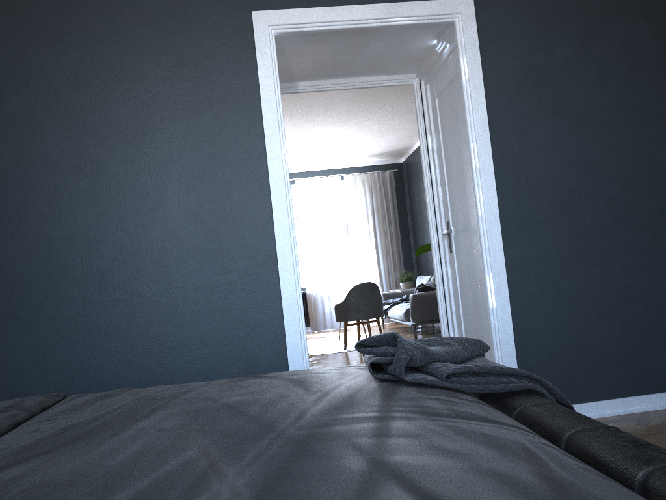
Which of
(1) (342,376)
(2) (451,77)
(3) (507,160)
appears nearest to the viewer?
(1) (342,376)

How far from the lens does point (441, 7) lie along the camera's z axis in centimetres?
305

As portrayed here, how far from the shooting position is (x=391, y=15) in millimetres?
3019

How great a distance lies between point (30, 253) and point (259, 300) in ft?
3.73

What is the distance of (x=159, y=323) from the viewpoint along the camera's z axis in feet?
9.39

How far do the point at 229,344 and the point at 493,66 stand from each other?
6.62ft

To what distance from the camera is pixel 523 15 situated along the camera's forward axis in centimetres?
312

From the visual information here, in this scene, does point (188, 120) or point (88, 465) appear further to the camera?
point (188, 120)

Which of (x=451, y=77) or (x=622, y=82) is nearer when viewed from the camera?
(x=622, y=82)

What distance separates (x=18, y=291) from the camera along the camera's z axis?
2.81m

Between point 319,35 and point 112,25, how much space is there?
3.55ft

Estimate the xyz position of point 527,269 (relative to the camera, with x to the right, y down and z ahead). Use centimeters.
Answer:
(103, 6, 305)

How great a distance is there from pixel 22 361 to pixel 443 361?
7.39 feet

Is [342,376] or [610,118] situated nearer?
[342,376]

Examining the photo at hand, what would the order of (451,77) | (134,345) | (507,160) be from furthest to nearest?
(451,77)
(507,160)
(134,345)

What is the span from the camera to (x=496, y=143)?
307 cm

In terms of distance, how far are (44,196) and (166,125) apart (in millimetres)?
688

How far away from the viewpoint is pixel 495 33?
3.10 metres

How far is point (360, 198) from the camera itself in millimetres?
10555

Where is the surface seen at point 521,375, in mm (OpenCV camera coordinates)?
(432, 266, 1323)

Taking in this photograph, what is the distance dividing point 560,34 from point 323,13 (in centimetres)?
130

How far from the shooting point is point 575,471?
28.9 inches

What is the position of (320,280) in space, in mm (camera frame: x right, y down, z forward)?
(-218, 381, 10452)
